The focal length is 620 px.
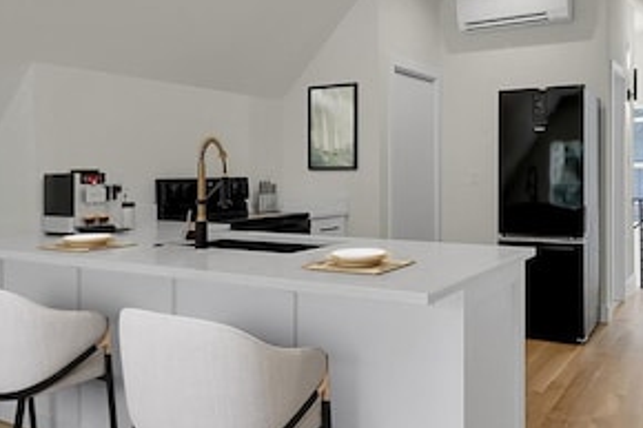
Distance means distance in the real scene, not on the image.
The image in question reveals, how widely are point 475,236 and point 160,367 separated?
3823mm

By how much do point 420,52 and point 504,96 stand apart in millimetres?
985

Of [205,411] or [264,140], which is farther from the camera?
[264,140]

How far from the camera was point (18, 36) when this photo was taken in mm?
3557

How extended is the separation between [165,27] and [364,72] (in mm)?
1547

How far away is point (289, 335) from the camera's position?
232 cm

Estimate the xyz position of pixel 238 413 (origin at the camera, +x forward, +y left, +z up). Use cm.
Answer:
(180, 21, -52)

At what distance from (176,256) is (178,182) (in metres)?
2.18

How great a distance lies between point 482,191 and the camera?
5197 millimetres

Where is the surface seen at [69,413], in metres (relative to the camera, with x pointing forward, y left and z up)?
(3.16, 1.11, -0.87)

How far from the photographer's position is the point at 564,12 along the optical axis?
14.5 ft

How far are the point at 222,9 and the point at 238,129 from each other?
116 centimetres

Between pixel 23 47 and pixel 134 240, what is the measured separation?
142 cm

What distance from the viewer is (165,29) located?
4069 mm

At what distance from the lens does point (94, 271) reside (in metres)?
2.91

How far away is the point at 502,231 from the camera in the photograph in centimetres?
453

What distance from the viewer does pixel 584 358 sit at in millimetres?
3921

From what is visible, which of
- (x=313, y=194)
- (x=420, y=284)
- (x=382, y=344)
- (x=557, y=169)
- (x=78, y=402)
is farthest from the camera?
(x=313, y=194)

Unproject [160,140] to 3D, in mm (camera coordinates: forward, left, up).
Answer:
(4578, 1117, 554)

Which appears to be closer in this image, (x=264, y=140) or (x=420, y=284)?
(x=420, y=284)

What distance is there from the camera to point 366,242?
2762mm

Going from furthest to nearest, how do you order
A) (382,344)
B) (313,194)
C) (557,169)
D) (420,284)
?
1. (313,194)
2. (557,169)
3. (382,344)
4. (420,284)

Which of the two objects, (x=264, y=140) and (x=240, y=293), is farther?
(x=264, y=140)
